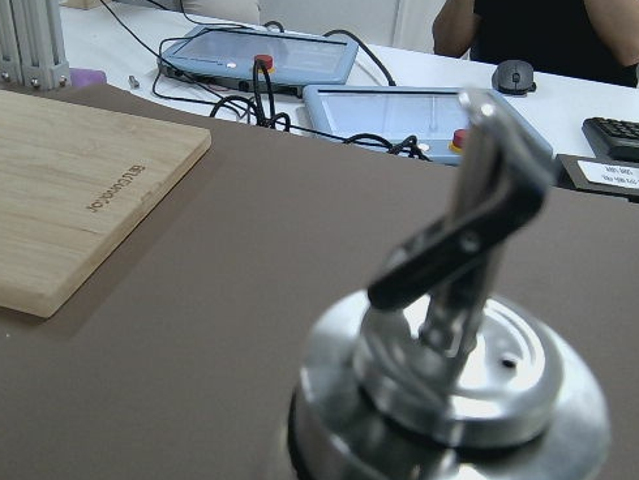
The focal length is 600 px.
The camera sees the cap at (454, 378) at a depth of 9.1 cm.
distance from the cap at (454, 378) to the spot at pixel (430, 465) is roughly 1.3 cm
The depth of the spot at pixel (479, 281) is 8.8 cm.
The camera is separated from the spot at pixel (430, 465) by 8.6 cm.
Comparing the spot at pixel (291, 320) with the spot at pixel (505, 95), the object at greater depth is the spot at pixel (505, 95).
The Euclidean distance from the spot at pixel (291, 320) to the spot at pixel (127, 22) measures 101.5 cm.
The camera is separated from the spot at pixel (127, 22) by 117.3 cm.
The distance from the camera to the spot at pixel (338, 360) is 10.1 cm.
